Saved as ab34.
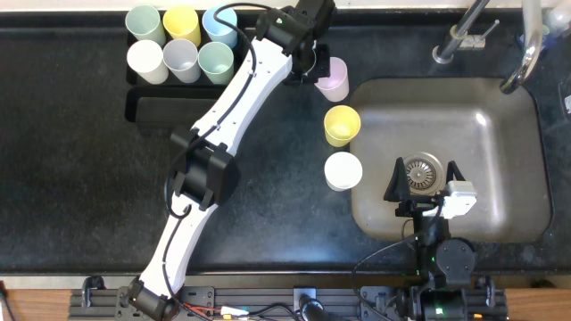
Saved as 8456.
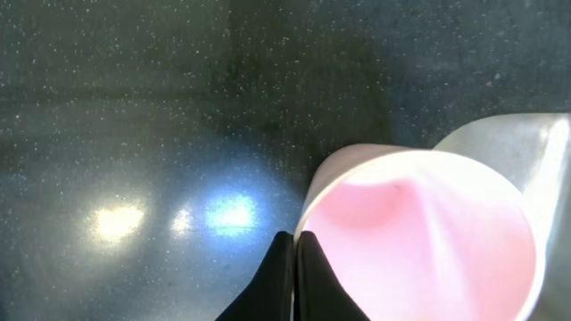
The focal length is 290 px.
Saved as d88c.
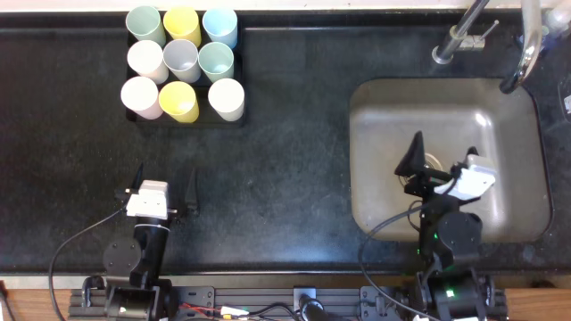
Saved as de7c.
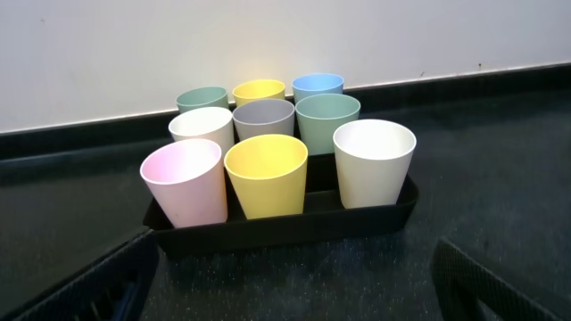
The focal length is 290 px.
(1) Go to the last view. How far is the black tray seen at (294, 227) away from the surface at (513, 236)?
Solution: approx 20.3 cm
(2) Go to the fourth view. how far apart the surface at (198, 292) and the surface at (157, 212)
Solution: Estimated: 8.8 cm.
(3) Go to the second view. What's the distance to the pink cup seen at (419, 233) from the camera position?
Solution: I'd say 14.5 cm.
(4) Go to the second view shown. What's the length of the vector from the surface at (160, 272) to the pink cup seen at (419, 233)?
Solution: roughly 14.0 cm
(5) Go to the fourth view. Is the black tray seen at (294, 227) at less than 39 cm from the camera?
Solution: yes
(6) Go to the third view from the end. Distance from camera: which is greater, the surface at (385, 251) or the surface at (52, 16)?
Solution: The surface at (385, 251) is the farther one.
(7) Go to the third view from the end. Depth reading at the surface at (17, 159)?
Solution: Roughly 13.0 cm.
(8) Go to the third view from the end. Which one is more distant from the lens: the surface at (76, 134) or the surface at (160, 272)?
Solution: The surface at (160, 272), by depth.
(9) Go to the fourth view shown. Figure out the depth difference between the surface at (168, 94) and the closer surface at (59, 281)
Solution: 40.4 cm, approximately.
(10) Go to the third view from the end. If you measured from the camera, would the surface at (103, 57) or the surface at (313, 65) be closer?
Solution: Pretty sure it's the surface at (103, 57).
